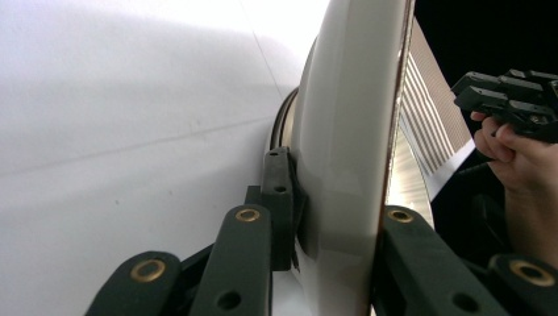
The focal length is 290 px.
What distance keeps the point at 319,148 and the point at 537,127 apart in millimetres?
314

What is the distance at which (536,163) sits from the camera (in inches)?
12.18

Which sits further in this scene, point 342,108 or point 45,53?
point 45,53

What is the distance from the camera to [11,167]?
0.110 m

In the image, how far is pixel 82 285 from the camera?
4.43 inches

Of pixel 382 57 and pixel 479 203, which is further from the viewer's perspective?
pixel 479 203

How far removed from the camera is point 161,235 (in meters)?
0.138

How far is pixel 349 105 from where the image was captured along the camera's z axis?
0.064m

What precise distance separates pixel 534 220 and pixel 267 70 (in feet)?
1.234

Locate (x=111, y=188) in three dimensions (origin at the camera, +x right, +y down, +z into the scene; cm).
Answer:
(-7.7, 1.4, 13.0)

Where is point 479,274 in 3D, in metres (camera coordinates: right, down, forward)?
(0.044, 0.026, 0.062)

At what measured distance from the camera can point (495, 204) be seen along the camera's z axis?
447 mm

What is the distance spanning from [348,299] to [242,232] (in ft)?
0.104

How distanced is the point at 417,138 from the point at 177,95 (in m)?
0.339

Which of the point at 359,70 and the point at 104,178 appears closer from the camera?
the point at 359,70

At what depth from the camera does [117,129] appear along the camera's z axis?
0.141 meters

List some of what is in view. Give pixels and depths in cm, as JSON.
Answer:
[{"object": "held plate", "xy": [342, 99], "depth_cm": 6.4}]

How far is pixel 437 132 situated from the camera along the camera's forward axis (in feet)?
1.492
